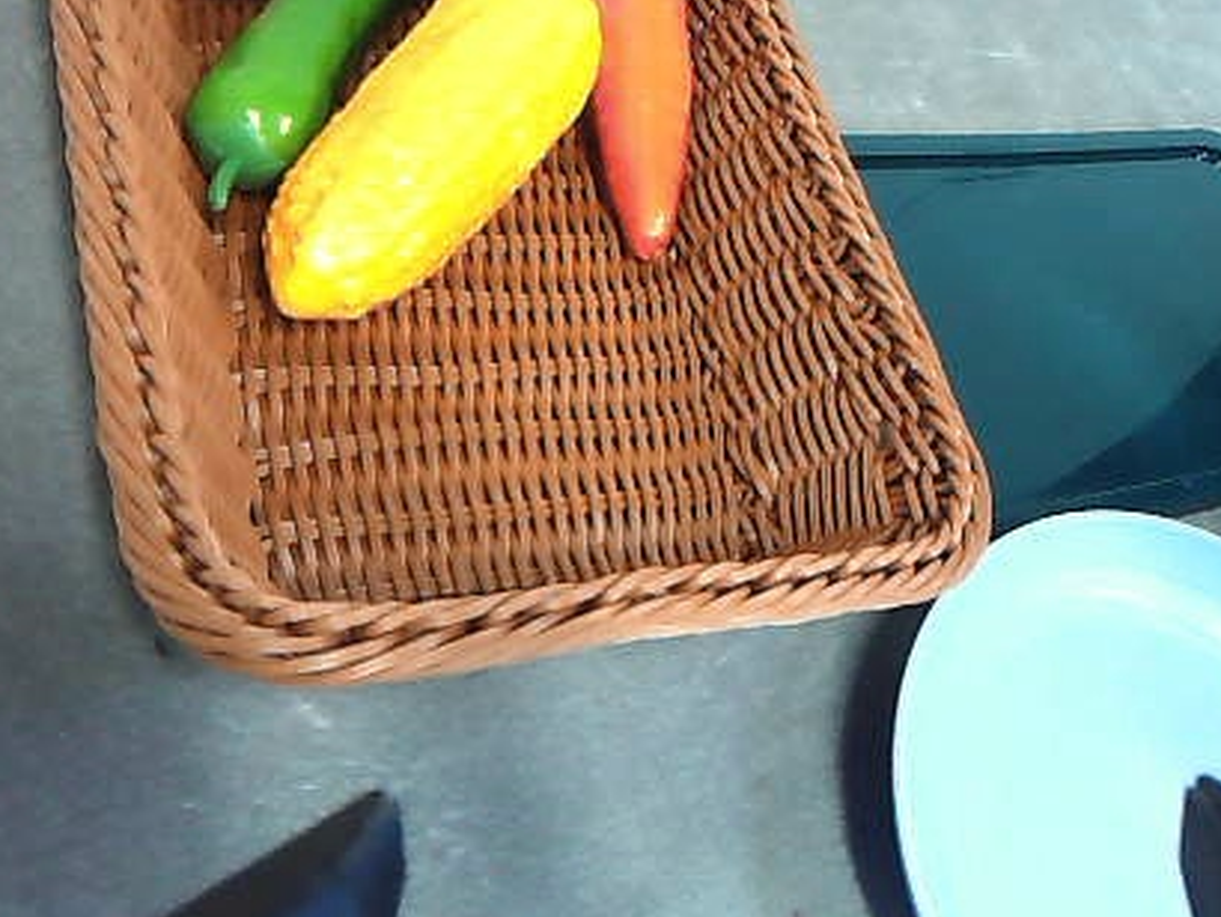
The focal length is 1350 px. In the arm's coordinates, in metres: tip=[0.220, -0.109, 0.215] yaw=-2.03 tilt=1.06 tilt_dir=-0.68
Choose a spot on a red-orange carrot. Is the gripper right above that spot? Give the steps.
Red-orange carrot: pixel (632, 4)
Where the gripper would land: below the picture
Error right in the picture ≈ -0.004 m
Error up in the picture ≈ 0.313 m
Picture right, in the arm's axes = (cos(yaw), sin(yaw)) = (cos(-2.03), sin(-2.03)) = (-0.443, -0.896)
Picture up, in the arm's axes = (-sin(yaw), cos(yaw)) = (0.896, -0.443)
Move = error right × picture right + error up × picture up = -0.004 × (-0.443, -0.896) + 0.313 × (0.896, -0.443) = (0.282, -0.135) m
New position = tip + move = (0.220, -0.109) + (0.282, -0.135) = (0.502, -0.244) m
Length of the move = √(0.282² + (-0.135)²) = 0.313 m
Lined up (within 0.02 m)? 0.313 ≥ 0.02, so no
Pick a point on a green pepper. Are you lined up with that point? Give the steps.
Green pepper: pixel (314, 46)
Where the gripper would land: below the picture
Error right in the picture ≈ -0.086 m
Error up in the picture ≈ 0.268 m
Picture right, in the arm's axes = (cos(yaw), sin(yaw)) = (cos(-2.03), sin(-2.03)) = (-0.443, -0.896)
Picture up, in the arm's axes = (-sin(yaw), cos(yaw)) = (0.896, -0.443)
Move = error right × picture right + error up × picture up = -0.086 × (-0.443, -0.896) + 0.268 × (0.896, -0.443) = (0.278, -0.042) m
New position = tip + move = (0.220, -0.109) + (0.278, -0.042) = (0.498, -0.151) m
Length of the move = √(0.278² + (-0.042)²) = 0.281 m
Lined up (within 0.02 m)? 0.281 ≥ 0.02, so no
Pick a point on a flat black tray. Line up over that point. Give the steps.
Flat black tray: pixel (1133, 317)
Where the gripper would land: below the picture
Error right in the picture ≈ 0.206 m
Error up in the picture ≈ 0.313 m
Picture right, in the arm's axes = (cos(yaw), sin(yaw)) = (cos(-2.03), sin(-2.03)) = (-0.443, -0.896)
Picture up, in the arm's axes = (-sin(yaw), cos(yaw)) = (0.896, -0.443)
Move = error right × picture right + error up × picture up = 0.206 × (-0.443, -0.896) + 0.313 × (0.896, -0.443) = (0.189, -0.323) m
New position = tip + move = (0.220, -0.109) + (0.189, -0.323) = (0.409, -0.432) m
Length of the move = √(0.189² + (-0.323)²) = 0.374 m
Lined up already (within 0.02 m)? 0.374 ≥ 0.02, so no
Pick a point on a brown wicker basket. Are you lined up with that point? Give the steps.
Brown wicker basket: pixel (540, 418)
Where the gripper would land: below the picture
Error right in the picture ≈ -0.007 m
Error up in the picture ≈ 0.193 m
Picture right, in the arm's axes = (cos(yaw), sin(yaw)) = (cos(-2.03), sin(-2.03)) = (-0.443, -0.896)
Picture up, in the arm's axes = (-sin(yaw), cos(yaw)) = (0.896, -0.443)
Move = error right × picture right + error up × picture up = -0.007 × (-0.443, -0.896) + 0.193 × (0.896, -0.443) = (0.176, -0.079) m
New position = tip + move = (0.220, -0.109) + (0.176, -0.079) = (0.396, -0.188) m
Length of the move = √(0.176² + (-0.079)²) = 0.193 m
Lined up (within 0.02 m)? 0.193 ≥ 0.02, so no
